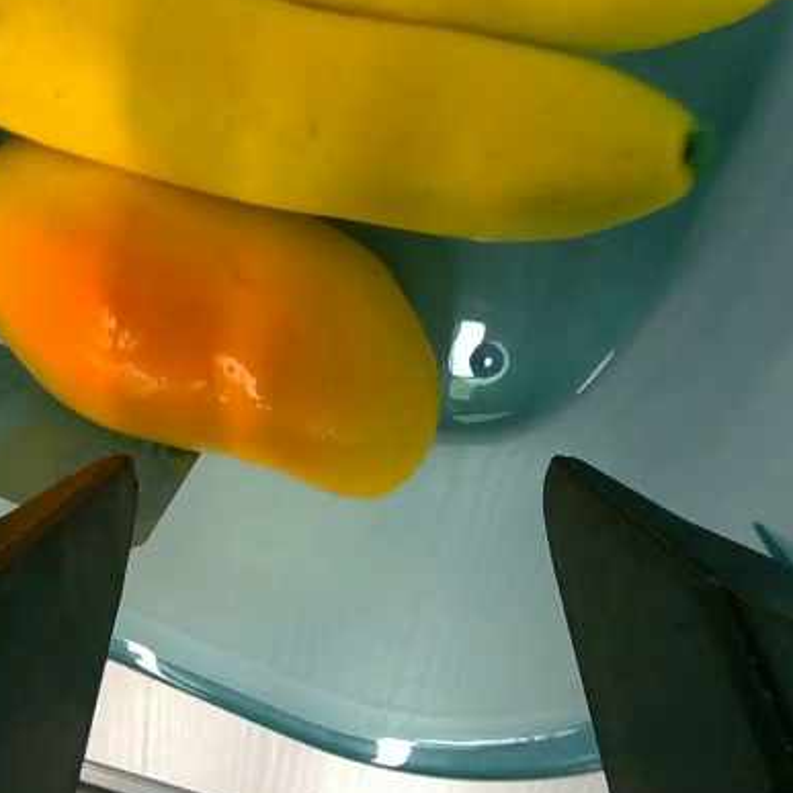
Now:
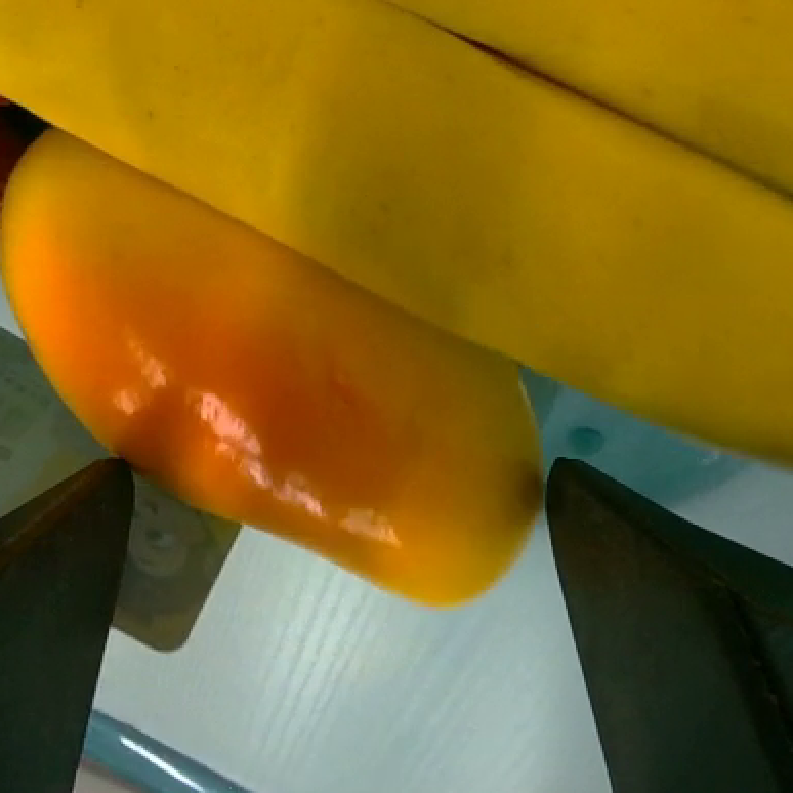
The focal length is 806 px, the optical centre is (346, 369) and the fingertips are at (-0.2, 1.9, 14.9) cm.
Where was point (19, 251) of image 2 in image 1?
out of view
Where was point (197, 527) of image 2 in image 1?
[154, 463]
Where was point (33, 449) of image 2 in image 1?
[10, 414]
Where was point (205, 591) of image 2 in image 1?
[165, 504]
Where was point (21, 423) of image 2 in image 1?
out of view
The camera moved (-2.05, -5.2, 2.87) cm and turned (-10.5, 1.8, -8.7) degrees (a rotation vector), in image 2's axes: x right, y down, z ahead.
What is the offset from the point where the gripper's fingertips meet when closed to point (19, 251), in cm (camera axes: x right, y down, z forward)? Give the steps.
Match in image 1: out of view, so can't triangulate
Depth by eye ~ 13.1 cm
Right of the camera = (x - centre x) * depth / focal length = (19 - 346) * 13.1 / 806 = -5.3 cm
Down from the camera = (y - centre y) * depth / focal length = (251 - 369) * 13.1 / 806 = -1.9 cm
From the fingertips = (right, down, depth) - fingertips = (-5.3, -1.9, 13.1) - (-0.2, 1.9, 14.9) = (-5.1, -3.8, -1.8) cm
Is that point where the fingertips would close? no
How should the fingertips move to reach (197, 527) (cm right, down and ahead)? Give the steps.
Match in image 1: (154, 463)
Lens distortion: small
With the camera's turn undone = (154, 463) rotated by (10.5, -1.8, 8.7) degrees = (126, 283)
Disparity in y = 283 - 527 = -244 px
Pixels from centre = 283 - 369 = -86 px
Depth = (focal length * move down - pixels from centre * move ahead) / disparity = (806 * (-5.2) - (-86) * 2.87) / (-244) = (-4191.2 - (-246.82)) / (-244) = -3944.38 / (-244) = 16.2 cm
Right of the camera = (x - centre x) * depth / focal length = (197 - 346) * 16.2 / 806 = -3.0 cm
Down from the camera = (y - centre y) * depth / focal length = (527 - 369) * 16.2 / 806 = 3.2 cm
From the fingertips = (right, down, depth) - fingertips = (-3.0, 3.2, 16.2) - (-0.2, 1.9, 14.9) = (-2.8, 1.3, 1.3) cm
Is that point where the fingertips would close? maybe
